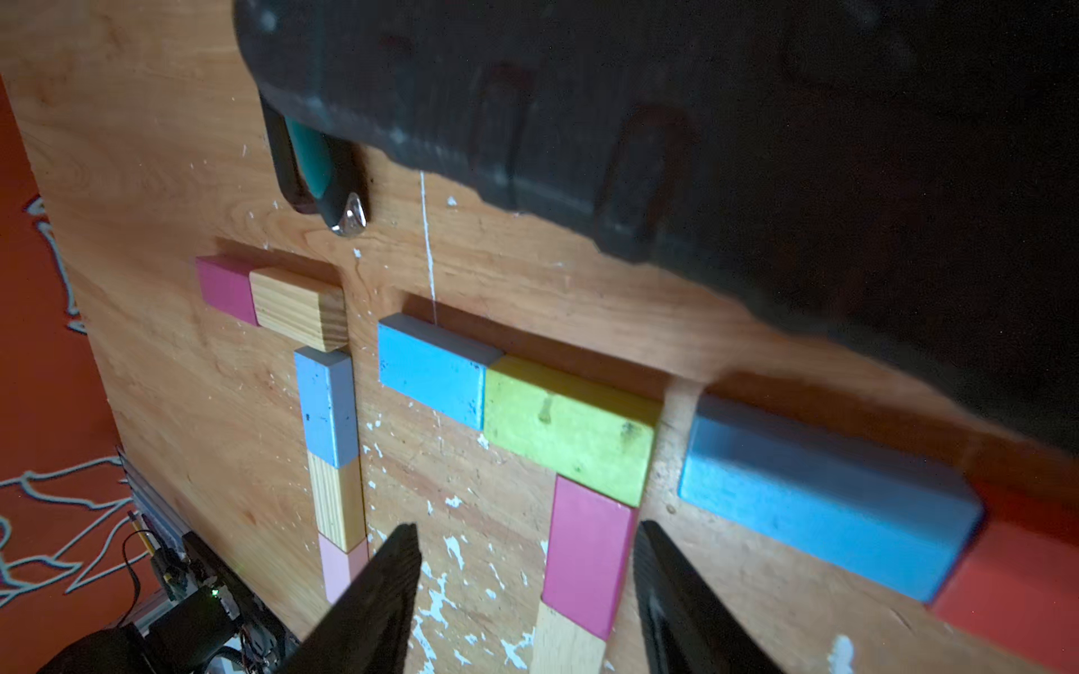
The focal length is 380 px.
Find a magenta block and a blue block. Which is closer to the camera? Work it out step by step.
Magenta block: at (222, 272), depth ~ 22.5 cm
Blue block: at (874, 509), depth ~ 9.2 cm
Comparison: 9.2 < 22.5
Closer: blue block
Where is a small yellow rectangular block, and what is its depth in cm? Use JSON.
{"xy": [298, 303], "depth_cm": 19.3}
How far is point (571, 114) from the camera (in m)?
0.061
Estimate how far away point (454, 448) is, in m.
0.183
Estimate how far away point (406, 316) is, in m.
0.170
